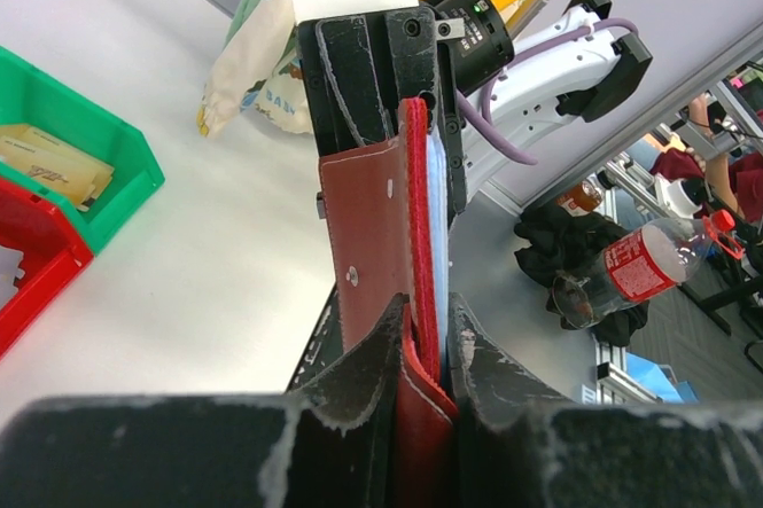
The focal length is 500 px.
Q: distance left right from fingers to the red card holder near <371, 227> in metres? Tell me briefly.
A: That's 0.018 metres left.
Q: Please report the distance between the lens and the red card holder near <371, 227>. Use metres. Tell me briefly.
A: That's 0.161 metres.
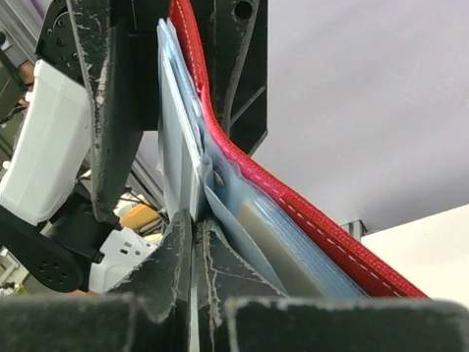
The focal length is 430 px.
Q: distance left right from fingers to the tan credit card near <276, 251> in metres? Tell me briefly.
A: That's 0.021 metres right.
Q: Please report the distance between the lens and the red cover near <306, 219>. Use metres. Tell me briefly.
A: That's 0.107 metres.
